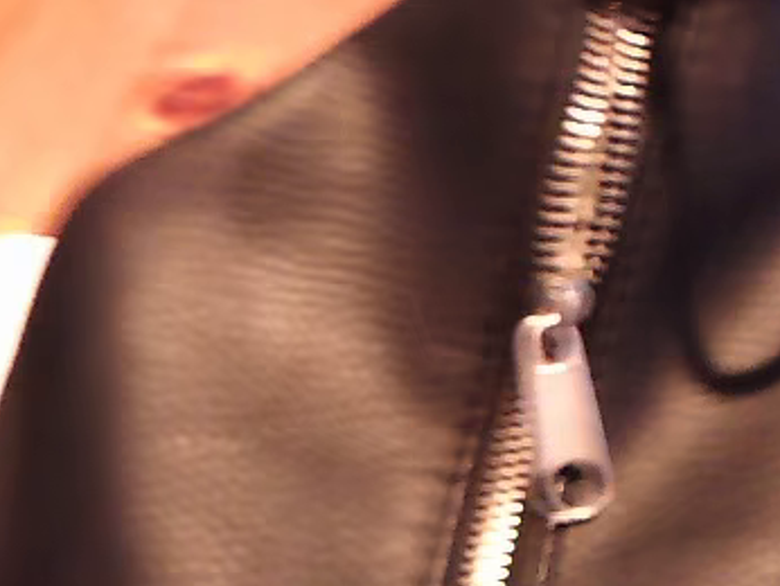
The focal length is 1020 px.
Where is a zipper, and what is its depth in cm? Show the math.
Position in the image: (548, 458)
Edge pixels: (538, 513), (651, 16)
Apparent size = sqrt((651 - 538)**2 + (513 - 16)**2) = 510 px
Actual size ~ 7.1 cm
Distance from the camera = focal length * actual size / apparent size = 1020 * 7.1 / 510 = 14.2 cm
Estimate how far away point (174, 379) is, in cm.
14.0
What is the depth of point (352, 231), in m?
0.145
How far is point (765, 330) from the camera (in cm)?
14.9
